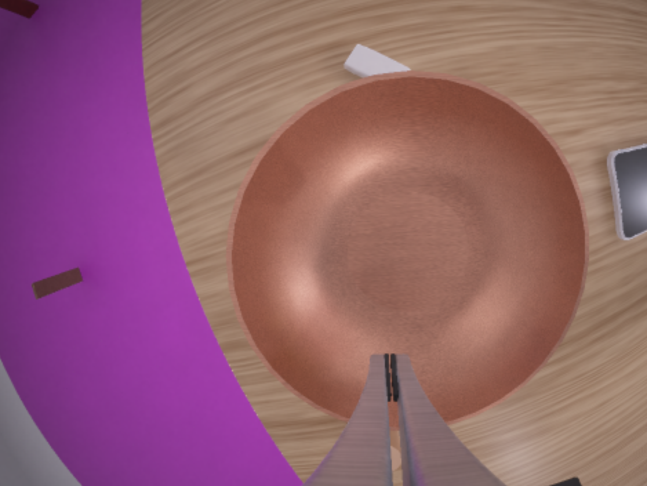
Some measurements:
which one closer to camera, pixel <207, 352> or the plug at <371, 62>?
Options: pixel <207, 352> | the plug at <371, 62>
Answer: the plug at <371, 62>
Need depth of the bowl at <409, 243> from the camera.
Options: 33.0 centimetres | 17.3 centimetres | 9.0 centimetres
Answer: 17.3 centimetres
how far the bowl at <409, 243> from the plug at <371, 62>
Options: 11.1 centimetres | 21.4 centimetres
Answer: 11.1 centimetres
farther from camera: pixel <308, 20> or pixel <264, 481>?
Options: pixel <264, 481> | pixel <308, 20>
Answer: pixel <264, 481>
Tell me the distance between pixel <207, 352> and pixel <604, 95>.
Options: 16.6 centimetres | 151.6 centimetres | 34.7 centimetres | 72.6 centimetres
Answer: 151.6 centimetres
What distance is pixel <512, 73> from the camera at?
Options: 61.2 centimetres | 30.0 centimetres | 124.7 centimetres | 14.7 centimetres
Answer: 14.7 centimetres
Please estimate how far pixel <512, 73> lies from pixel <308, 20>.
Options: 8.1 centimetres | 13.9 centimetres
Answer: 13.9 centimetres
